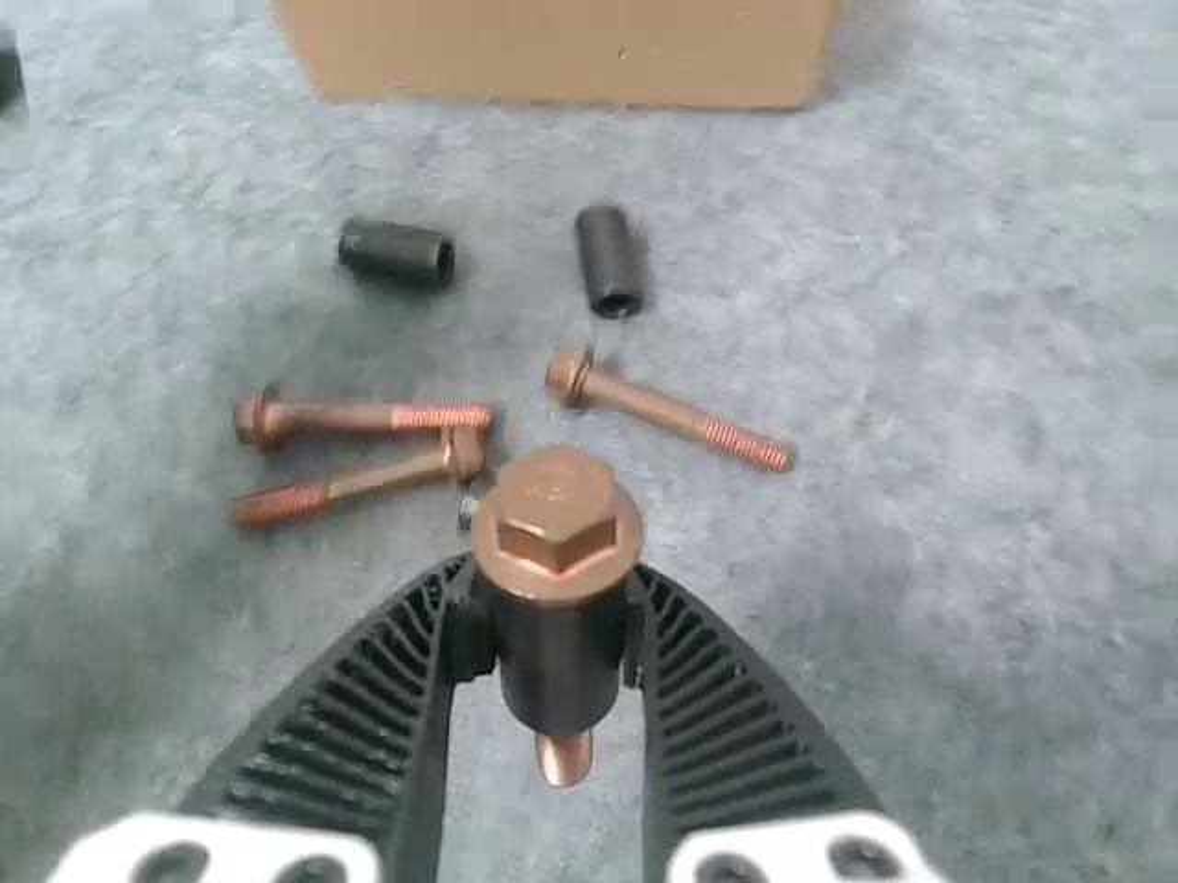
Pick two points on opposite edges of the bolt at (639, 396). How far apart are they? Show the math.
True size: about 7.1 cm
Endpoints: (550, 368), (779, 441)
Apparent size = sqrt((779 - 550)^2 + (441 - 368)^2) = 240 px
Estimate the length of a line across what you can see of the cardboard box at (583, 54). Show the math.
True size: about 18.5 cm
Endpoints: (295, 54), (823, 54)
Apparent size = 823 - 295 = 528 px
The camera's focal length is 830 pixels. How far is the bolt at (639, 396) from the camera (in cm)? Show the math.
Distance = focal length * true size / apparent size = 830 * 7.1 / 240 = 24.6 cm
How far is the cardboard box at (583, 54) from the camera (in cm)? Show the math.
Distance = focal length * true size / apparent size = 830 * 18.5 / 528 = 29.1 cm
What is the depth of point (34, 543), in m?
0.243
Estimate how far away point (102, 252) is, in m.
0.286
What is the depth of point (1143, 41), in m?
0.313
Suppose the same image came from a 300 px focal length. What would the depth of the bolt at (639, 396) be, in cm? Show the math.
Distance = focal length * true size / apparent size = 300 * 7.1 / 240 = 8.9 cm
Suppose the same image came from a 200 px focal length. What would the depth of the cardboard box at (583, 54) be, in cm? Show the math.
Distance = focal length * true size / apparent size = 200 * 18.5 / 528 = 7.0 cm
